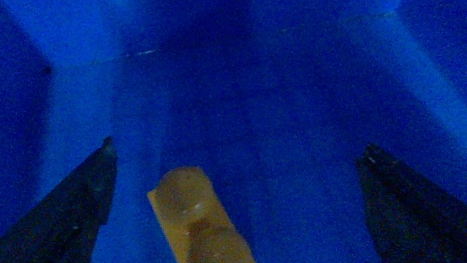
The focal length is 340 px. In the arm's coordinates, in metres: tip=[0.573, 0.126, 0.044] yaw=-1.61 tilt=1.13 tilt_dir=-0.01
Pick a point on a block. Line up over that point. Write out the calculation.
Block: pixel (201, 230)
Where the gripper would land: (237, 218)
Gap right in the image ~ -0.016 m
Gap up in the image ~ -0.007 m
Image right, in the arm's axes = (cos(yaw), sin(yaw)) = (cos(-1.61), sin(-1.61)) = (-0.039, -0.999)
Image up, in the arm's axes = (-sin(yaw), cos(yaw)) = (0.999, -0.039)
Move = gap right * image right + gap up * image up = -0.016 * (-0.039, -0.999) + (-0.007) * (0.999, -0.039) = (-0.006, 0.016) m
New position = tip + move = (0.573, 0.126) + (-0.006, 0.016) = (0.567, 0.142) m
Distance to move = sqrt((-0.006)**2 + 0.016**2) = 0.017 m
Lined up already (within 0.02 m)? 0.017 < 0.02, so yes
